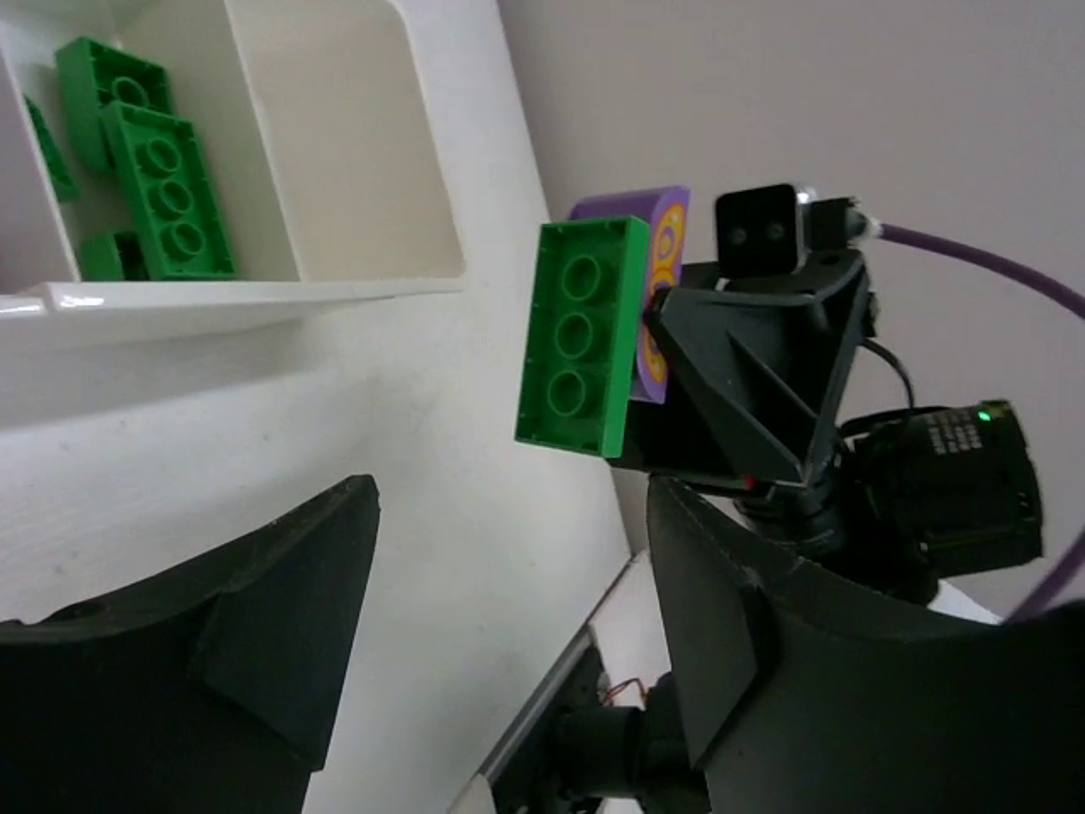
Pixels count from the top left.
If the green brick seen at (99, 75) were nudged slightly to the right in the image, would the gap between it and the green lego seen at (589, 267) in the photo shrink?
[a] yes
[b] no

a

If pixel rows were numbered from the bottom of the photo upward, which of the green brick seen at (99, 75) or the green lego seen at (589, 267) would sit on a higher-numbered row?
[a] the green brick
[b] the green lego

a

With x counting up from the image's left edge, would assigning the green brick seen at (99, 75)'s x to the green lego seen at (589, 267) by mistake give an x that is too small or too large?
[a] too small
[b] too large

a

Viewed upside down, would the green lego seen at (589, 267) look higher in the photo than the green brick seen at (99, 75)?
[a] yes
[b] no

a

